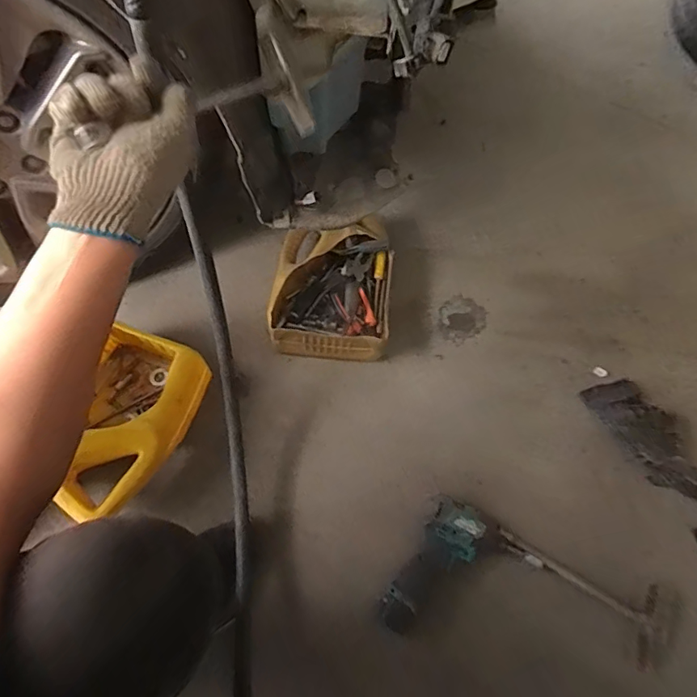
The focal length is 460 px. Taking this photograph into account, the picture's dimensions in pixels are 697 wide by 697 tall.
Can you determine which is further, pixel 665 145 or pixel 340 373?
pixel 665 145

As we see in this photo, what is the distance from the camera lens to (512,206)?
1.00 meters

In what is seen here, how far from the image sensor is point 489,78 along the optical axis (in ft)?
3.72

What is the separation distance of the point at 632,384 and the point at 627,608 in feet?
1.20

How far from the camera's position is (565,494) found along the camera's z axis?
2.485ft

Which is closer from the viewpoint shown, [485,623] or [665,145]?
[485,623]

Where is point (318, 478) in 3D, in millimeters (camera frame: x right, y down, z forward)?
(-50, 213, 749)

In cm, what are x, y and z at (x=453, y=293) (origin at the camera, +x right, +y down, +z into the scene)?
(20.9, -10.9, 90.9)

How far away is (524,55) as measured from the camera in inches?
45.45

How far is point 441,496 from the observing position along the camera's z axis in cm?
71.9

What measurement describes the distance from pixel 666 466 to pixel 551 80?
0.95m

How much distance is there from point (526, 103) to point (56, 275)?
1165 mm

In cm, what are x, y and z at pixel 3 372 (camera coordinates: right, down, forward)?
(-23.5, 1.6, 31.1)

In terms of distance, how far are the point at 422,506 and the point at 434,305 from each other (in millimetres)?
384

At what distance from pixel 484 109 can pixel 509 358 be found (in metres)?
0.65

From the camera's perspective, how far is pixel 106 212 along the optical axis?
12.65 inches

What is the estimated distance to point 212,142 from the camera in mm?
694

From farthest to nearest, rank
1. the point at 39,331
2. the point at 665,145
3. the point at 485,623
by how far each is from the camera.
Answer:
the point at 665,145, the point at 485,623, the point at 39,331

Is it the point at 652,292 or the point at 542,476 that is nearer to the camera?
the point at 542,476

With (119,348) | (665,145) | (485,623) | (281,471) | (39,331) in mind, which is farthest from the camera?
(665,145)

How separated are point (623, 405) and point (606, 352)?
4.50 inches

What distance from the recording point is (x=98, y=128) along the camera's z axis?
322mm

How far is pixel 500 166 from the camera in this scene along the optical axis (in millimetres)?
1045
